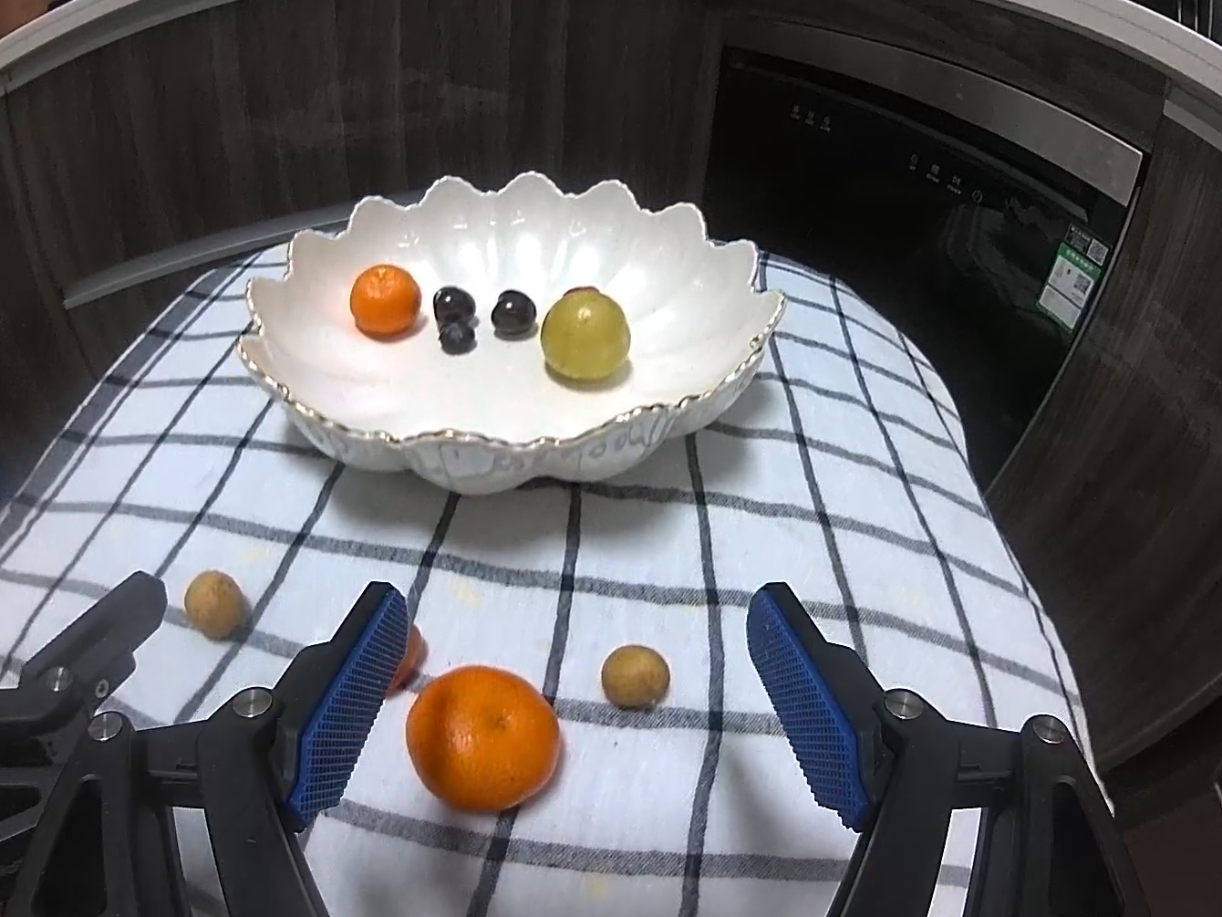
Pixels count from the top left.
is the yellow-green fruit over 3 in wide no
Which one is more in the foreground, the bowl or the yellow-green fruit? the bowl
